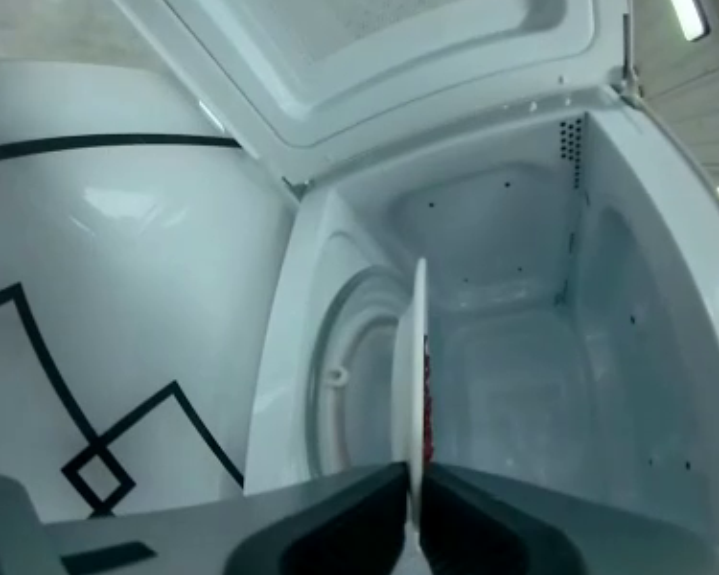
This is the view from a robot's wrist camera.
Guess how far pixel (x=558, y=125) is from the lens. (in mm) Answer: 135 mm
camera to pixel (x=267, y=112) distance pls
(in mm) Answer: 177 mm
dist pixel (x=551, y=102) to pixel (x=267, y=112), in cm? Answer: 17.1 cm
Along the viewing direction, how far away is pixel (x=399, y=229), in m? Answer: 0.231 m
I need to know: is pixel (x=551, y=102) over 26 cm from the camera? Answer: No
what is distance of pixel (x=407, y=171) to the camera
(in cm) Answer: 18.3 cm
